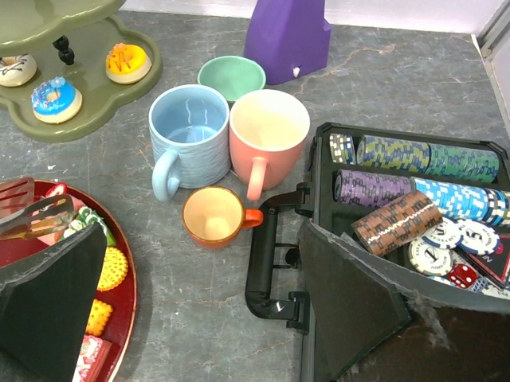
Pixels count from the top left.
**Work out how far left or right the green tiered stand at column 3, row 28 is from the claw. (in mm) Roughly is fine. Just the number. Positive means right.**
-227

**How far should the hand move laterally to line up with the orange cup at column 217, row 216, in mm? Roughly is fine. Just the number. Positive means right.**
15

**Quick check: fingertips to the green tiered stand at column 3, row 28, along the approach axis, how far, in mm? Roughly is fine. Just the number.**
308

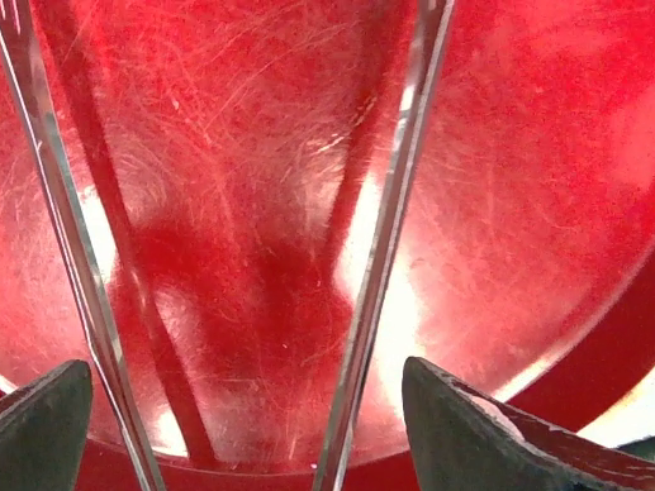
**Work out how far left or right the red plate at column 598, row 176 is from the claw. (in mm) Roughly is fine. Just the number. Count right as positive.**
114

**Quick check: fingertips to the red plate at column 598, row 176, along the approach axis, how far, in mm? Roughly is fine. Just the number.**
62

